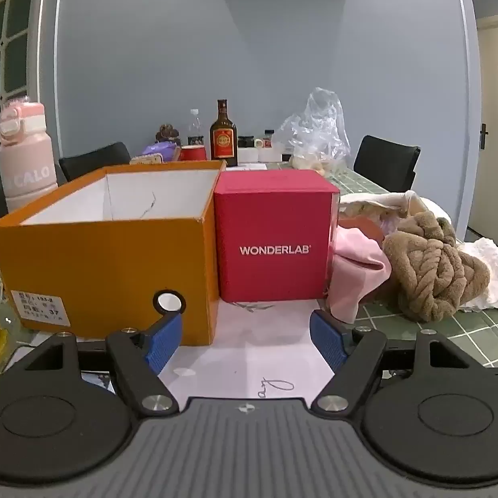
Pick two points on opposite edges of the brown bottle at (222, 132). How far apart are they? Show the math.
Real size: about 9.4 cm
Endpoints: (209, 132), (236, 132)
Size in the image = 236 - 209 = 27 px
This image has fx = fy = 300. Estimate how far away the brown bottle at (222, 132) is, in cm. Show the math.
Depth = focal length * real size / size in the image = 300 * 9.4 / 27 = 104.4 cm
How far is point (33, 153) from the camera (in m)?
0.27
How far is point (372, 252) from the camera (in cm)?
26.3
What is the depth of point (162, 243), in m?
0.19
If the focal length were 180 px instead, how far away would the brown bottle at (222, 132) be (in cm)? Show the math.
Depth = focal length * real size / size in the image = 180 * 9.4 / 27 = 62.7 cm
